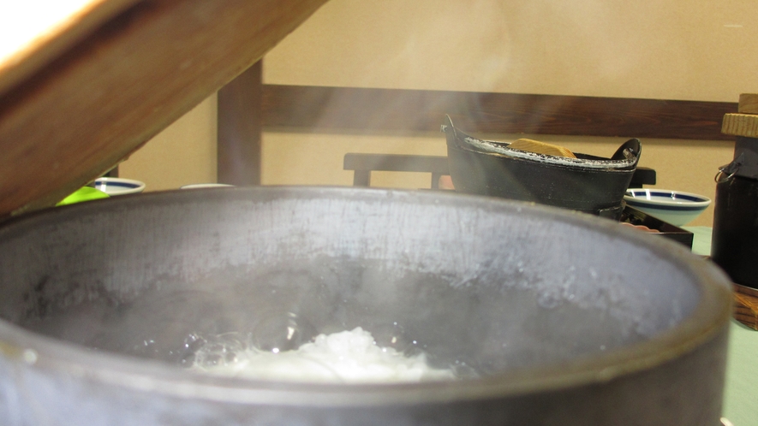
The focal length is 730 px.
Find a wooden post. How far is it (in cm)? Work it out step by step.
Pixel: (240, 128)
Edges: (236, 185), (247, 68)
Span in pixels = √((247 − 236)² + (185 − 68)²) = 118 px
Real span ≈ 29.9 cm
Depth = focal length × real span / span in pixels = 730 × 29.9 / 118 = 185.0 cm
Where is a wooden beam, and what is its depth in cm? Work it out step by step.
Pixel: (489, 112)
Edges: (263, 105), (736, 109)
Span in pixels = √((736 − 263)² + (109 − 105)²) = 473 px
Real span ≈ 122.8 cm
Depth = focal length × real span / span in pixels = 730 × 122.8 / 473 = 189.5 cm
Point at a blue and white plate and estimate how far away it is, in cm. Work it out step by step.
Pixel: (667, 204)
Edges: (623, 198), (704, 210)
Span in pixels = √((704 − 623)² + (210 − 198)²) = 82 px
Real span ≈ 12.2 cm
Depth = focal length × real span / span in pixels = 730 × 12.2 / 82 = 108.6 cm
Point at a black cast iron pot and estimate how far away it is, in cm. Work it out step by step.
Pixel: (541, 174)
Edges: (449, 161), (627, 186)
Span in pixels = √((627 − 449)² + (186 − 161)²) = 180 px
Real span ≈ 22.6 cm
Depth = focal length × real span / span in pixels = 730 × 22.6 / 180 = 91.7 cm
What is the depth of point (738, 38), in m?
1.907
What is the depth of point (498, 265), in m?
0.644
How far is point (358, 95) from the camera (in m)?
1.861
